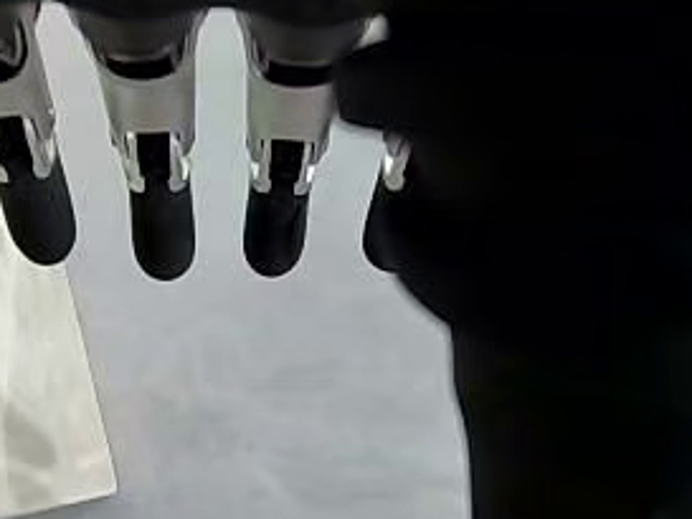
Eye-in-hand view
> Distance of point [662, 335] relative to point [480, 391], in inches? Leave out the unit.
0.6
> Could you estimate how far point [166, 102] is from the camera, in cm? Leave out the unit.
15.0
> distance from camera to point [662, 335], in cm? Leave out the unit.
5.7
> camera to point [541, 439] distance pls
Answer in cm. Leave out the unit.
6.5
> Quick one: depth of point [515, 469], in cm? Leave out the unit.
6.9
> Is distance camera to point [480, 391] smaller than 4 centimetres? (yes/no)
No
